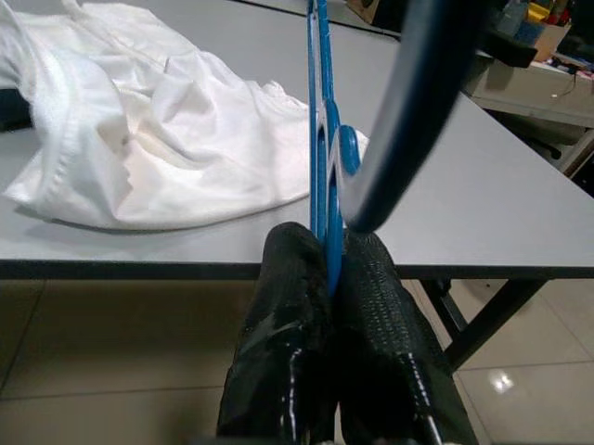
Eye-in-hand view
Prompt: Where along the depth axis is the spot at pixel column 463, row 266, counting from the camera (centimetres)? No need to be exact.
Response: 30 cm

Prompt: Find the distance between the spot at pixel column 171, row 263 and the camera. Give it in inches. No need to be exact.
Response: 9 in

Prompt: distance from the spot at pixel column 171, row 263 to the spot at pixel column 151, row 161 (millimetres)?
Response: 70 mm

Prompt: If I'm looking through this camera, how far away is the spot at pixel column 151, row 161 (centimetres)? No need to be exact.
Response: 25 cm

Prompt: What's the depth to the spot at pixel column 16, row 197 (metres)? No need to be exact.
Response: 0.21 m

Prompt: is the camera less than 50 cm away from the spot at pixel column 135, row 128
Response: Yep

